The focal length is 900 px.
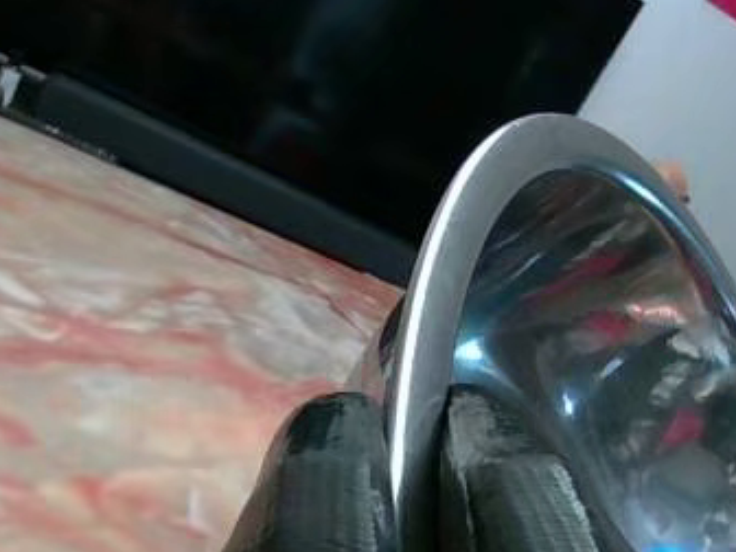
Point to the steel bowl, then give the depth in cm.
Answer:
(653, 474), 19.6 cm

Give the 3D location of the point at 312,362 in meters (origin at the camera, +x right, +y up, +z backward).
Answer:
(-0.041, -0.065, -0.647)

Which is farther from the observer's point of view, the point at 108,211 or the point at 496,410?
the point at 108,211

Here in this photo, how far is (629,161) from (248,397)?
406 millimetres

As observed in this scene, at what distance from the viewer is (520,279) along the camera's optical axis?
16.1 centimetres

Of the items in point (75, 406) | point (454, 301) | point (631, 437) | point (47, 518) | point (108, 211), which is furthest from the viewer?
point (108, 211)

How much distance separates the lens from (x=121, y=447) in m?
0.414

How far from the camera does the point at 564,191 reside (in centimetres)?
14.8

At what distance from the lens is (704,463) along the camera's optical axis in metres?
0.200

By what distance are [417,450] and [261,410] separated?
45.7 cm

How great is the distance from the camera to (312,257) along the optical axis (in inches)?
36.35

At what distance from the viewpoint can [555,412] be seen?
0.594 feet

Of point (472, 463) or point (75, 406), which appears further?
point (75, 406)

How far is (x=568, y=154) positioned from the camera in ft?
0.469

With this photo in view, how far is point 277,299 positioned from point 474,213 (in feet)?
2.094

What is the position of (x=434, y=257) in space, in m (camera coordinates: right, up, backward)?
(0.007, 0.002, -0.100)

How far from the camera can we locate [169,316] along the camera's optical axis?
1.948 feet

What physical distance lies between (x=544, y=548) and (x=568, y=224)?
10.0cm
